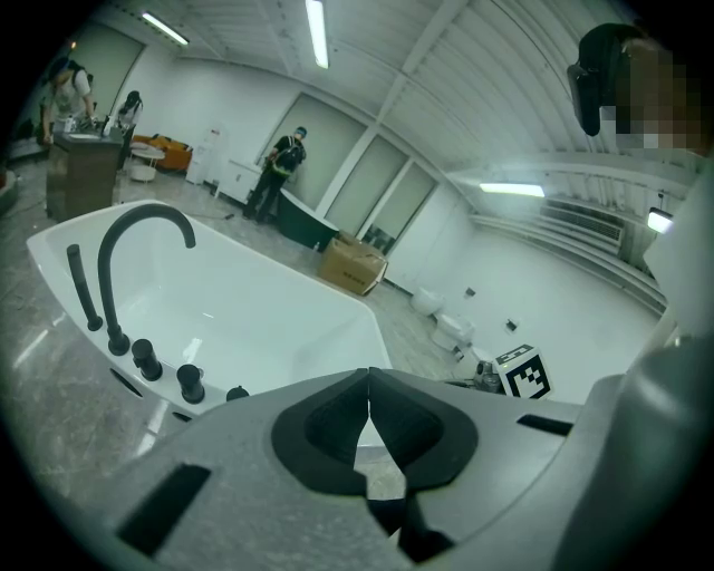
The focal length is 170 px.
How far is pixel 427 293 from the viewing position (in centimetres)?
342.3

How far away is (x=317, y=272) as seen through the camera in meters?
2.241

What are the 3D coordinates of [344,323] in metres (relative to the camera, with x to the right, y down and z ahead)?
(-0.112, 0.229, 0.964)

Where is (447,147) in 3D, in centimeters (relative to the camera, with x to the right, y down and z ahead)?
(151.5, -247.0, 232.9)

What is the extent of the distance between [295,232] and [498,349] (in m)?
3.892

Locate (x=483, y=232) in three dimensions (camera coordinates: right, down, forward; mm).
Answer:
(2889, -1265, 3448)

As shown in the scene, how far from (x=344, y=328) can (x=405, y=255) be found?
10.342 ft

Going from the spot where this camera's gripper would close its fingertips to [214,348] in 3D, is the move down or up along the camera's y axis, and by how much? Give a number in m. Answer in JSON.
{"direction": "down", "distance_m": 0.270}

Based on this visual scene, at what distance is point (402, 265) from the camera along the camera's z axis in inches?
151.70

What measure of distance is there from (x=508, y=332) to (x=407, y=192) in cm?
329.5

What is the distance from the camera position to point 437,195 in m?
3.310

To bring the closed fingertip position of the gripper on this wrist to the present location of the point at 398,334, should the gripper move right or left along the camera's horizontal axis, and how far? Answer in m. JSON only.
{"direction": "right", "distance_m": 0.471}

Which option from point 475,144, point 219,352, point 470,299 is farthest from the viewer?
point 470,299

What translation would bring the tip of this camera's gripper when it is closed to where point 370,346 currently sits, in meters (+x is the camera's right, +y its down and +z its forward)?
(0.029, 0.246, 0.680)

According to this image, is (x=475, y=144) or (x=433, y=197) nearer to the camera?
(x=475, y=144)

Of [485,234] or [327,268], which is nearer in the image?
[327,268]

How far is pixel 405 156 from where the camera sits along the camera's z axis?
9.631 feet

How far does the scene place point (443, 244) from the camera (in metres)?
3.759

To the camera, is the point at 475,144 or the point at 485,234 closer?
the point at 475,144

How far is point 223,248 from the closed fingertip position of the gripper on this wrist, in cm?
91.8

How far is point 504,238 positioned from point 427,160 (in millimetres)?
2287

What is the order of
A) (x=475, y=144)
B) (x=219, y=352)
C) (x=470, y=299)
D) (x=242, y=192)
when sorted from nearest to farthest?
(x=219, y=352), (x=475, y=144), (x=242, y=192), (x=470, y=299)

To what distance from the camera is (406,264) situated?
3.858 metres

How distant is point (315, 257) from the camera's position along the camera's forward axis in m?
2.669

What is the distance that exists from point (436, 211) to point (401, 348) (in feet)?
10.208

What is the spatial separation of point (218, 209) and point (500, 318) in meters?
4.966

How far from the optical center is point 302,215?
2.510 m
